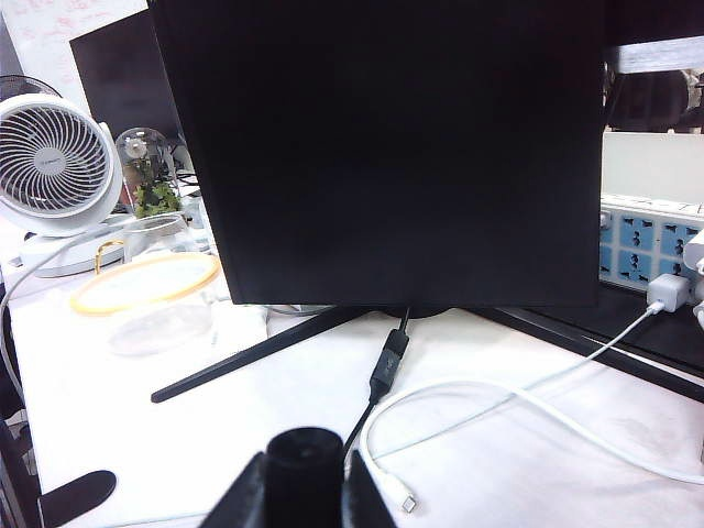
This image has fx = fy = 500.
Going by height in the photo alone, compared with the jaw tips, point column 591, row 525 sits lower.
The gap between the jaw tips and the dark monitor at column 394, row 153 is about 13.8 inches.
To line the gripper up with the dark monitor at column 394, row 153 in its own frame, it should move 1.3 inches to the right and 2.3 inches down.
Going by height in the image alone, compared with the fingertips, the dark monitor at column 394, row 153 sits higher.
